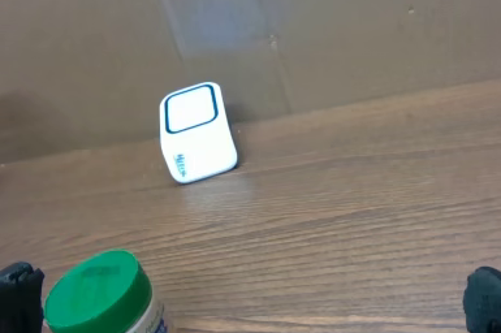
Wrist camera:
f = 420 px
Is the jar on the left or right of the gripper as seen in the photo?
left
How far past the fingertips, in the pointing direction, is the jar, in inches? Digits only.
4.4
In the picture from the camera on the wrist, what's the up/down difference between the jar and the gripper's direction line, in inches? Digits only. Positive means down.
5.5
